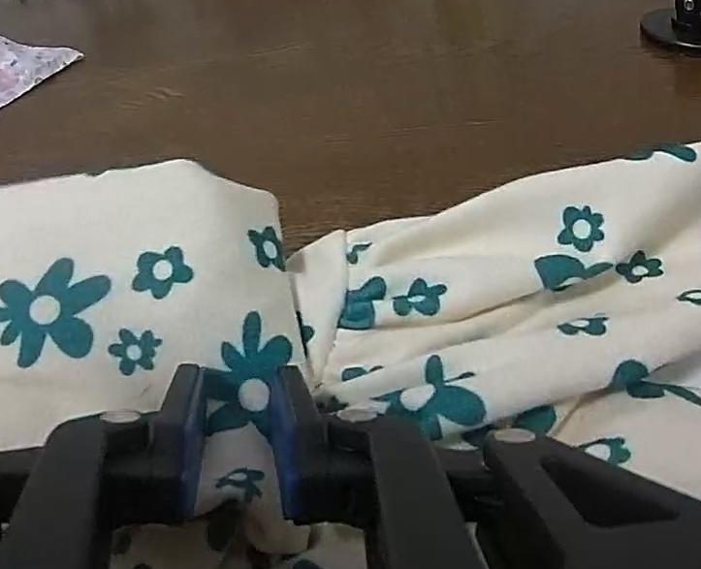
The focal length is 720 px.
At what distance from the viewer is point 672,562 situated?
0.063m

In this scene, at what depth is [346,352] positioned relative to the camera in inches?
6.69

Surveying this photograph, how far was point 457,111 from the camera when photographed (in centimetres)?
31.6

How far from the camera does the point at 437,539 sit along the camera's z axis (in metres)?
0.070

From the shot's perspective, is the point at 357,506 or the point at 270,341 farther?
the point at 270,341

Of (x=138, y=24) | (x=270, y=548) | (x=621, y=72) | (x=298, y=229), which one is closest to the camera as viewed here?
(x=270, y=548)

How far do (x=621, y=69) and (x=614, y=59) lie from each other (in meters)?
0.011

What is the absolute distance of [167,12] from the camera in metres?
0.500

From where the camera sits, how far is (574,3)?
401 millimetres

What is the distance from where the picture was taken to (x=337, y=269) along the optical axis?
196 millimetres

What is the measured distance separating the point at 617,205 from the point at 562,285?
0.096 feet

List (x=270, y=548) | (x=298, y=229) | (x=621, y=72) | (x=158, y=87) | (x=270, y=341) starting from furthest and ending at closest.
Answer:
1. (x=158, y=87)
2. (x=621, y=72)
3. (x=298, y=229)
4. (x=270, y=341)
5. (x=270, y=548)

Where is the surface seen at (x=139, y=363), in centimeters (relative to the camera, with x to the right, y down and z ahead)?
(-4.3, 1.7, 14.4)

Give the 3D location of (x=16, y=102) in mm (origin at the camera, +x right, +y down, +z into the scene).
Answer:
(-204, -111, 404)

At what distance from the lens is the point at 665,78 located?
1.038 feet

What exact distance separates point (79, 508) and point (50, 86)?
0.406m

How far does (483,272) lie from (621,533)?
123mm

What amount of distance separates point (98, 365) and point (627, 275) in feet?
0.451

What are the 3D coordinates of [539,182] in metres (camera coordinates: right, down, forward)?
(0.054, -0.028, 0.199)

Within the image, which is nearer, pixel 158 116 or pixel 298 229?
pixel 298 229

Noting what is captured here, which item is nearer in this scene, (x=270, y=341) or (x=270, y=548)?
(x=270, y=548)

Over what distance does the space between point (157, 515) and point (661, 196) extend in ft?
0.531

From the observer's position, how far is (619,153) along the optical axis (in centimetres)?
27.3
